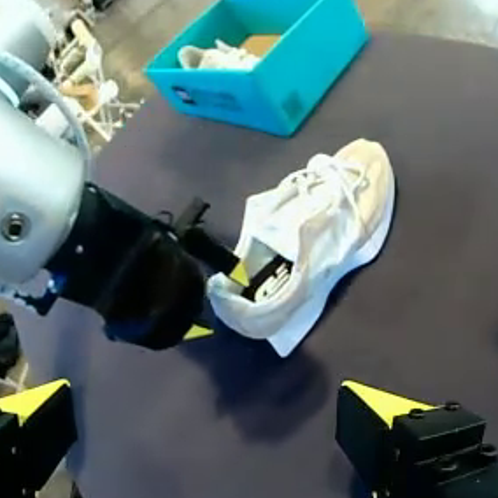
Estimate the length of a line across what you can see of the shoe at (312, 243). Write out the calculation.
Actual span ≈ 13.1 cm
Edge pixels: (258, 195), (346, 273)
Span in pixels = √((346 - 258)² + (273 - 195)²) = 118 px
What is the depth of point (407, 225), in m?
0.391
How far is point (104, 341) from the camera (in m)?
0.591
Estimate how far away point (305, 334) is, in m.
0.403
